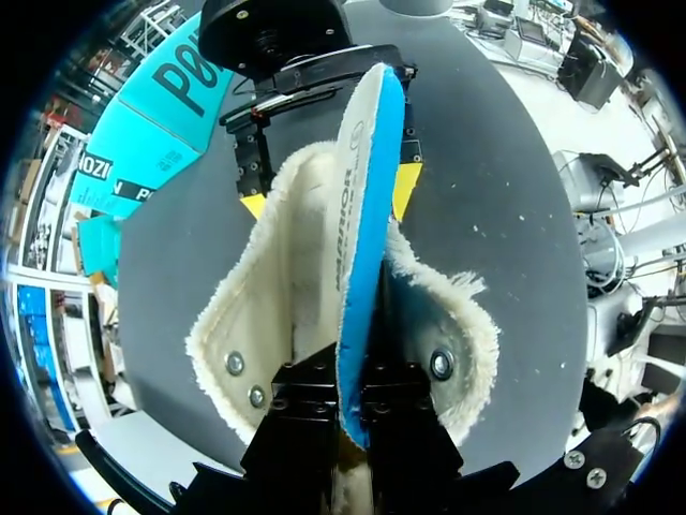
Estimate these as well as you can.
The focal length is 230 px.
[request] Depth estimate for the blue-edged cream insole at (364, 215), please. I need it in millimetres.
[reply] 72 millimetres
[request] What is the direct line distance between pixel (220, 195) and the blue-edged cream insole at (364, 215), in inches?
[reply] 7.4 inches
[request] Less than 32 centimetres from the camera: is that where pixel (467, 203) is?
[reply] Yes
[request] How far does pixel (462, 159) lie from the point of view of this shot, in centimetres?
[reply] 14.9 centimetres
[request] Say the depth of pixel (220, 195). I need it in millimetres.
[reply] 193 millimetres
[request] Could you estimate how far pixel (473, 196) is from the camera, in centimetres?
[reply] 14.4 centimetres
